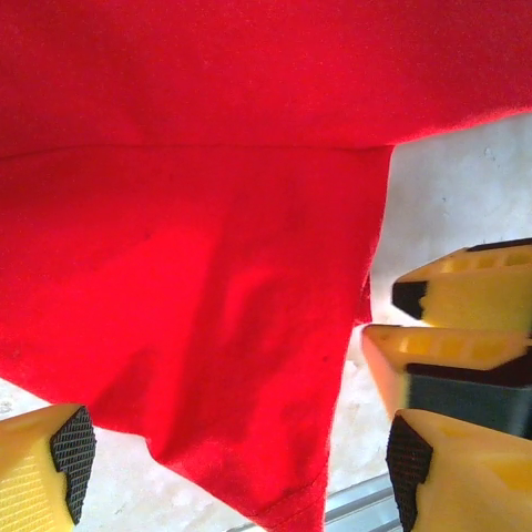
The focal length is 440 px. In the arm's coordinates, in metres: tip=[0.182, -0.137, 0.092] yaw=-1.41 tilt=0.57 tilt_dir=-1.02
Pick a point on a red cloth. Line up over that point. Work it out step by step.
Red cloth: pixel (167, 278)
Going straight down, the gripper lands at: (130, 316)
Error right in the image ≈ 0.015 m
Error up in the image ≈ 0.012 m
Image right, in the arm's axes = (cos(yaw), sin(yaw)) = (cos(-1.41), sin(-1.41)) = (0.160, -0.987)
Image up, in the arm's axes = (-sin(yaw), cos(yaw)) = (0.987, 0.160)
Move = error right * image right + error up * image up = 0.015 * (0.160, -0.987) + 0.012 * (0.987, 0.160) = (0.014, -0.013) m
Goal = tip + move = (0.182, -0.137) + (0.014, -0.013) = (0.196, -0.150) m
Length of the move = sqrt(0.014^2 + (-0.013)^2) = 0.019 m
Lined up before the move (within 0.02 m)? 0.019 < 0.02, so yes
